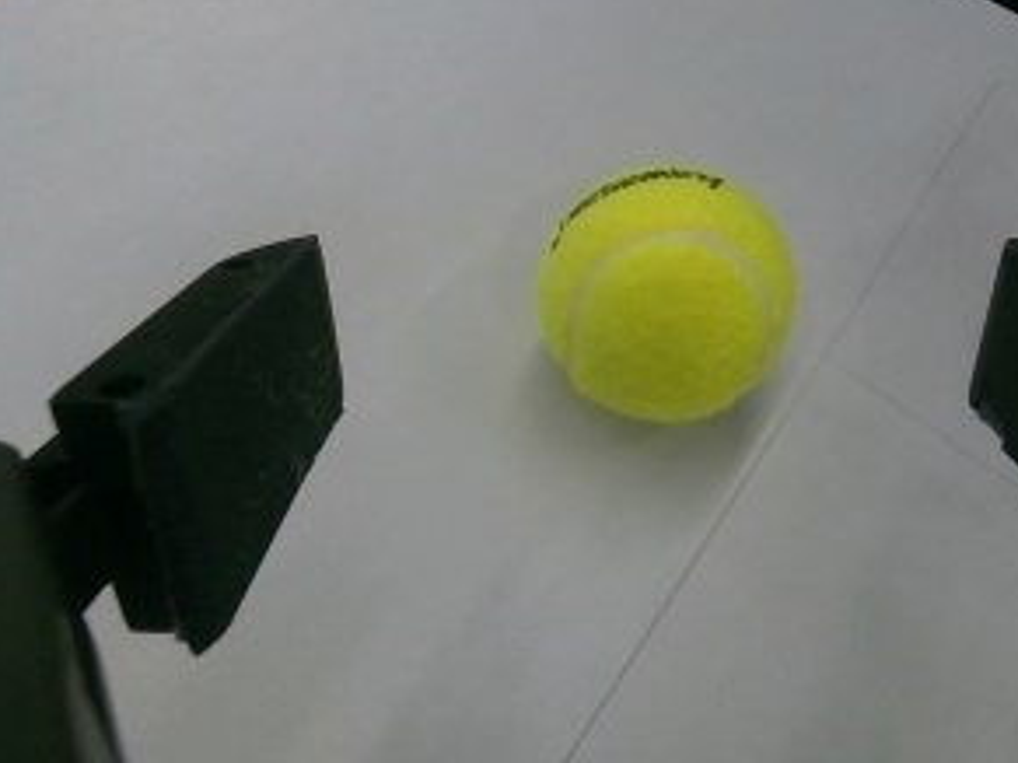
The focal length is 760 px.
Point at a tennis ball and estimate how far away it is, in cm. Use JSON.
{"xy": [666, 292], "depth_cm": 17.0}
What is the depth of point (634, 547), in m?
0.198
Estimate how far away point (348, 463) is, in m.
0.195
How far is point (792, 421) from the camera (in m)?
0.227
